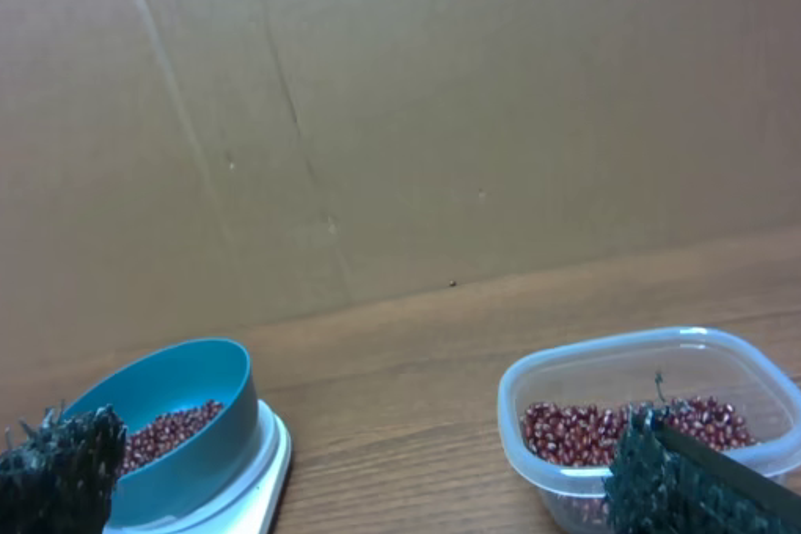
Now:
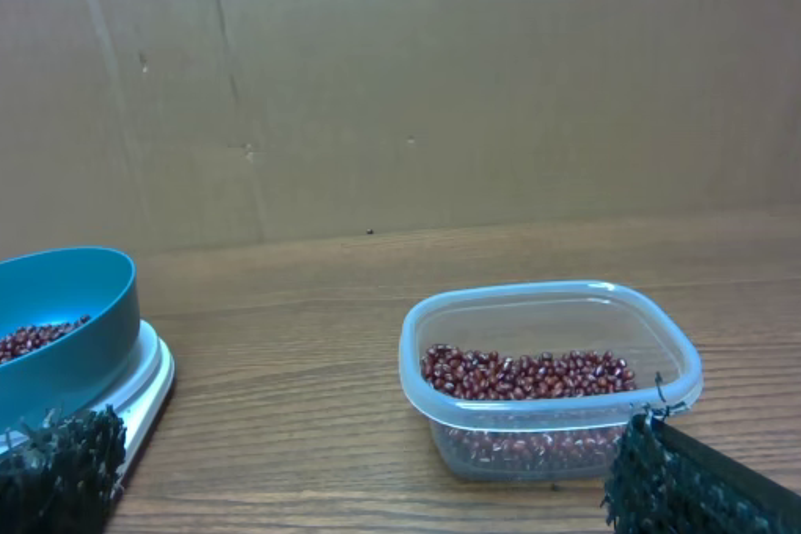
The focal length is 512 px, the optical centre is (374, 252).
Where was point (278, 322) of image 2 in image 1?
[378, 387]
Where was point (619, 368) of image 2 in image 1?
[727, 414]
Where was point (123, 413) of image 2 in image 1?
[253, 491]
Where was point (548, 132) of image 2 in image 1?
[618, 166]
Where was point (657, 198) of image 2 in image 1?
[747, 214]
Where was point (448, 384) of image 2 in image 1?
[550, 444]
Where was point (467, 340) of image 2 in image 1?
[563, 393]
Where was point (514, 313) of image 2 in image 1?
[607, 366]
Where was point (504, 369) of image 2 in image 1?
[605, 423]
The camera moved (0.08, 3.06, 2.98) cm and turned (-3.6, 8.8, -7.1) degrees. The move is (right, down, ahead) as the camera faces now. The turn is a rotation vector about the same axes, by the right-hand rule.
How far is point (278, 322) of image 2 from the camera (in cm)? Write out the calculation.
Match in image 1: (378, 387)
Lens distortion: small
Corrected for the turn = (378, 387) rotated by (3.6, -8.8, 7.1) degrees = (285, 349)
Shift in y = 349 − 322 = 27 px
Pixels from centre = 349 − 252 = 97 px
Depth = (focal length × move down − pixels from centre × move ahead) / shift = (512 × 3.06 − 97 × 2.98) / 27 = (1566.72 − 289.06) / 27 = 1277.66 / 27 = 47.3 cm
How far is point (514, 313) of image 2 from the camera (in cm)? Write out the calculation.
Match in image 1: (607, 366)
Lens distortion: small
Corrected for the turn = (607, 366) rotated by (3.6, -8.8, 7.1) degrees = (503, 349)
Shift in y = 349 − 313 = 36 px
Pixels from centre = 349 − 252 = 97 px
Depth = (focal length × move down − pixels from centre × move ahead) / shift = (512 × 3.06 − 97 × 2.98) / 36 = (1566.72 − 289.06) / 36 = 1277.66 / 36 = 35.5 cm
